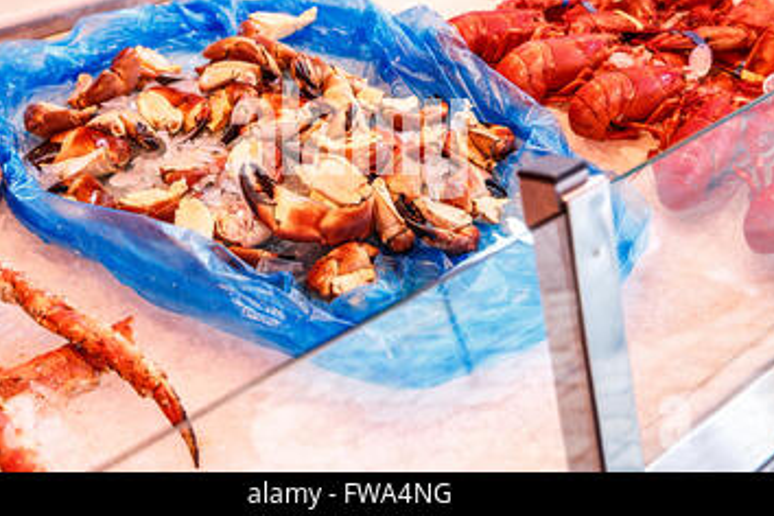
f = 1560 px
**Question:** how far away is the plastic wrapping located at column 276, row 294 from the spot at pixel column 25, row 204
Answer in m. A rough figure will do. Format: JSON
**Answer:** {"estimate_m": 0.3}

**Question:** Quick sanity check: the crab shell fragment located at column 344, row 270 more than 4 m out from the camera? Format: JSON
**Answer:** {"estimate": false}

**Question:** Depth of the plastic wrapping located at column 276, row 294 from the viewer (m)? A rough figure will do. Format: JSON
**Answer:** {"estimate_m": 1.4}

**Question:** How far off is the spot at pixel column 25, row 204 from whoever took this picture (m)? A rough figure will do. Format: JSON
**Answer:** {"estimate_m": 1.6}

**Question:** closest to cam between the spot at pixel column 768, row 191 and the spot at pixel column 602, row 263? Format: JSON
**Answer:** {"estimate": "spot at pixel column 602, row 263"}

**Question:** The spot at pixel column 101, row 283 is how far from the camera (m)? A rough figure will do. Format: JSON
**Answer:** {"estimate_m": 1.5}

